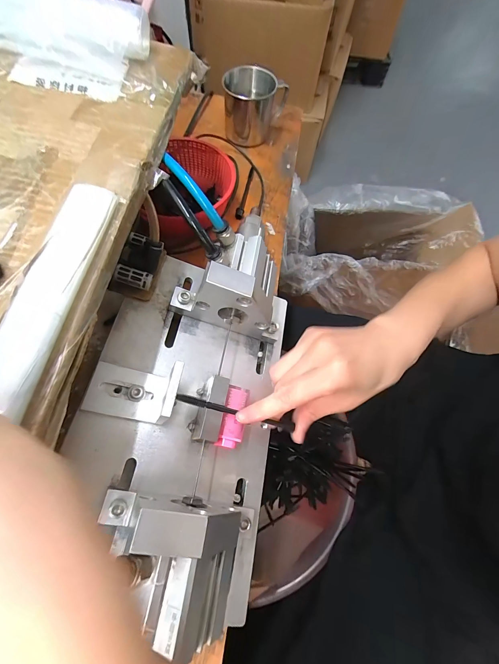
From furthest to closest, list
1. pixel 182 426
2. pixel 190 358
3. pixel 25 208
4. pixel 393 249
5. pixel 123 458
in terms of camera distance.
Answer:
pixel 393 249
pixel 190 358
pixel 182 426
pixel 123 458
pixel 25 208

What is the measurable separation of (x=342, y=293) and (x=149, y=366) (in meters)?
0.63

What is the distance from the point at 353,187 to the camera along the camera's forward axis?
0.83 m

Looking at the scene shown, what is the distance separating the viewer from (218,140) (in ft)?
1.37

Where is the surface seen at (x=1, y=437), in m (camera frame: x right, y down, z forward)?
(-0.065, 0.028, 0.073)

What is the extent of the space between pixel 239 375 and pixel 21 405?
17.1 cm

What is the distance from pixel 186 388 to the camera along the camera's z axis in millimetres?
244

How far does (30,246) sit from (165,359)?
0.12m

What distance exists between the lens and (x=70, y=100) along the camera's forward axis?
22.2 centimetres

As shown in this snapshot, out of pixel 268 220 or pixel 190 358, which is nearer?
pixel 190 358

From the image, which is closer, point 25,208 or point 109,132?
point 25,208

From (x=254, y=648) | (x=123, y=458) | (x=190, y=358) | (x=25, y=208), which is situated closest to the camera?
(x=25, y=208)

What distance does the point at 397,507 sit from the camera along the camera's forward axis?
1.173ft

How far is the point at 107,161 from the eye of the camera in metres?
0.20

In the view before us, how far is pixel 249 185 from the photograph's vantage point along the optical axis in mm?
405

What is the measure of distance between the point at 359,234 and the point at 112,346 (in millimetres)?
913

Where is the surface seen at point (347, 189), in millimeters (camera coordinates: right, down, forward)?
(284, -411, 837)

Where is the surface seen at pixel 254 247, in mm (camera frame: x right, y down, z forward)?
(5, -72, 248)

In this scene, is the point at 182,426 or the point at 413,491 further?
the point at 413,491

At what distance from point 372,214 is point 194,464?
0.83m

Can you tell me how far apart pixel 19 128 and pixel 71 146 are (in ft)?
0.14

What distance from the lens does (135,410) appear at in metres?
0.22

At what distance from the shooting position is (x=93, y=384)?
212mm
